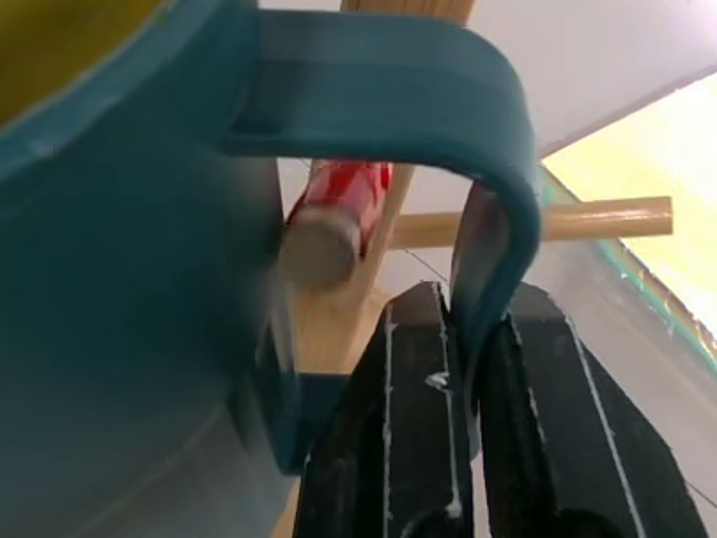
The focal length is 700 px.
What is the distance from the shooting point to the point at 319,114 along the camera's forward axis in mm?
63

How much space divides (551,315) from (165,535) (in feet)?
0.184

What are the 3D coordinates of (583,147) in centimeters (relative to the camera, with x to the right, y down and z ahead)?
(11.4, -6.2, 34.8)

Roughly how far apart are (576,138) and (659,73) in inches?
4.21

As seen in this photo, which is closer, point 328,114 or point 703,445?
point 328,114

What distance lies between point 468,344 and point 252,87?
3.7cm

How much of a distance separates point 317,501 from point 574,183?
11.62 inches

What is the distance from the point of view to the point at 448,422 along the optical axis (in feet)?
0.212

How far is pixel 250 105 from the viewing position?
63mm

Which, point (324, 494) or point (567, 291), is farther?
point (567, 291)

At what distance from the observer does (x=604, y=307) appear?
30.4cm

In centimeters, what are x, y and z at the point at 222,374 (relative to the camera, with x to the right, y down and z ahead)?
(-1.5, 1.2, 8.1)

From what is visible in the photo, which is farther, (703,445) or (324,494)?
(703,445)

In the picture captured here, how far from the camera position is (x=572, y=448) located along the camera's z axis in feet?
0.206

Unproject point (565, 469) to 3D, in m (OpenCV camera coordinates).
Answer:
(0.018, 0.017, 0.061)

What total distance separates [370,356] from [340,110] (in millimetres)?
27

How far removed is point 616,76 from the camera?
0.413m

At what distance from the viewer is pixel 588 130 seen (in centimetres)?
37.7

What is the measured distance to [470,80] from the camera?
0.217ft

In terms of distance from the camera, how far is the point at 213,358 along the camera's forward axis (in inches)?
3.06
